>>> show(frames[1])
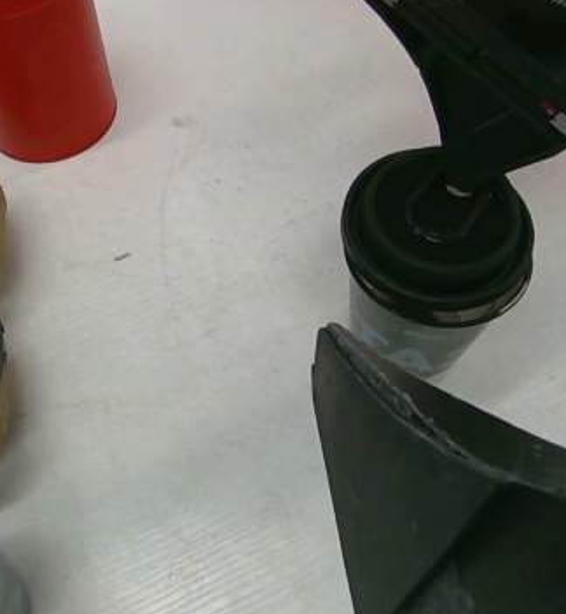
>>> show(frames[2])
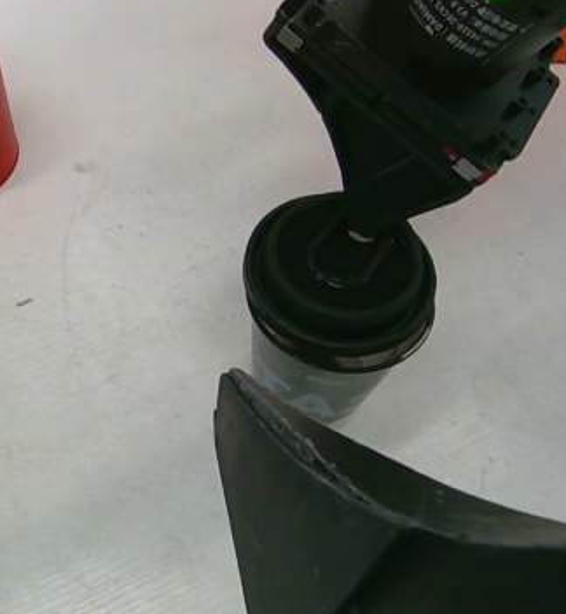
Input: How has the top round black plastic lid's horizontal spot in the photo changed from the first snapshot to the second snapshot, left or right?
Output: Left.
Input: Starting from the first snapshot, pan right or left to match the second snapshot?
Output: Right.
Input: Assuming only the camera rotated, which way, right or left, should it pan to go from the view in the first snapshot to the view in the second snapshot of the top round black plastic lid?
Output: Right.
